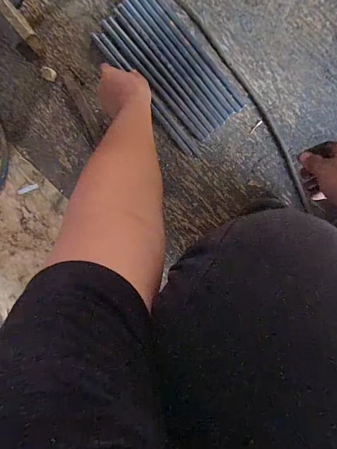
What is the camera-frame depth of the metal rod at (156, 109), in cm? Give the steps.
Opposite edges: (94, 33), (194, 152)
True span across the view: about 28.1 cm
Span in pixels = sqrt((194 - 94)^2 + (152 - 33)^2) = 155 px
Focal length: about 310 px
Distance from the camera = focal length * true span / span in pixels = 310 * 28.1 / 155 = 56.2 cm
